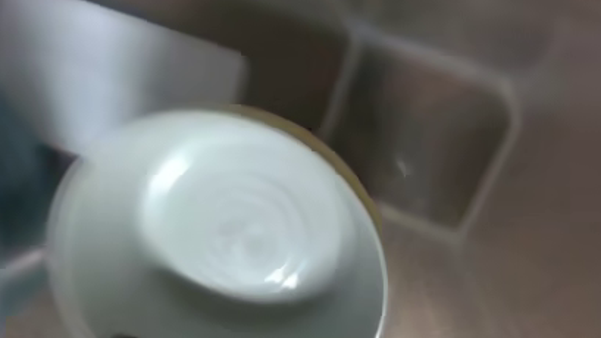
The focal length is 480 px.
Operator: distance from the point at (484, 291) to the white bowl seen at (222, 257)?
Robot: My estimate is 0.124 metres.
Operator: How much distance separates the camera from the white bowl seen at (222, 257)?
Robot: Approximately 0.209 metres.
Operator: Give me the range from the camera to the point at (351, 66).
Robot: Roughly 0.210 metres.
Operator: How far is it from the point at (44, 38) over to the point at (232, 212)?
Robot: About 0.124 metres, straight-line.
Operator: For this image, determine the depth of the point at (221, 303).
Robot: About 0.213 metres from the camera.
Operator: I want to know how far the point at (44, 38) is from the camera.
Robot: It's 0.225 metres away.
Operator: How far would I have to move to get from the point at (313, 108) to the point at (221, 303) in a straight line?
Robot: approx 0.098 metres
